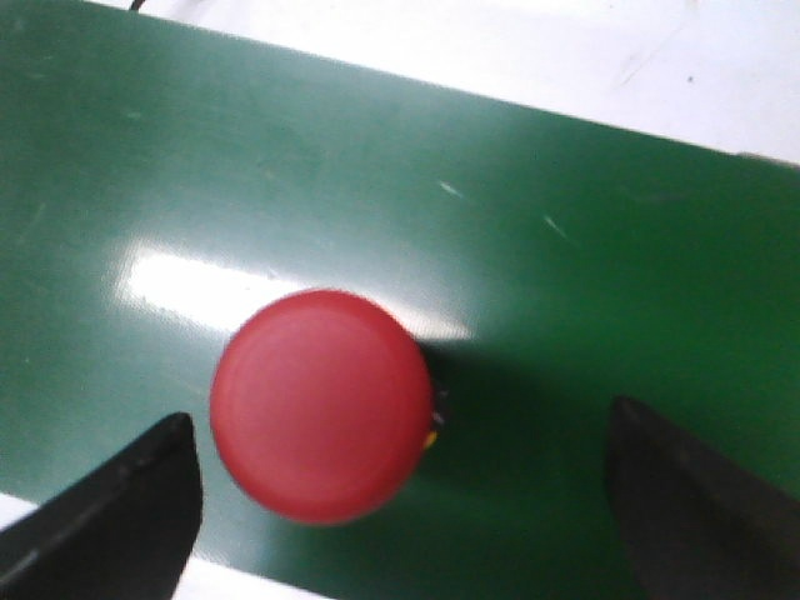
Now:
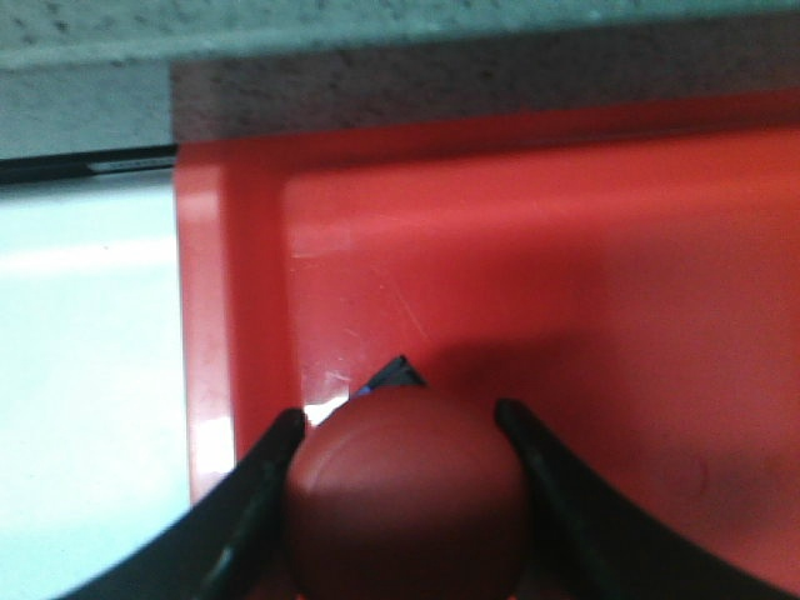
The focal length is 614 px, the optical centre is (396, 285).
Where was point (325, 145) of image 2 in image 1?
out of view
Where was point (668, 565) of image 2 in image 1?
on the gripper
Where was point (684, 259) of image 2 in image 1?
out of view
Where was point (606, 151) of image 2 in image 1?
out of view
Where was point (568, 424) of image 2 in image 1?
out of view
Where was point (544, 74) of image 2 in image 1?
out of view
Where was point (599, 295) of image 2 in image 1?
out of view
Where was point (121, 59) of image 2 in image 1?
out of view
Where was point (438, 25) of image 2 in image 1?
out of view
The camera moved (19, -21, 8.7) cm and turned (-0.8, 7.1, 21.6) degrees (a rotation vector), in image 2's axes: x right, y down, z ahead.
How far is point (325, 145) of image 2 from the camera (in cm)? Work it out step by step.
Match in image 1: out of view, so can't triangulate
Depth by eye ≈ 16.7 cm
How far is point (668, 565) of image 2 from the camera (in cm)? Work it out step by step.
Match in image 1: it moves with the camera, so can't triangulate
Depth by eye ≈ 6.6 cm
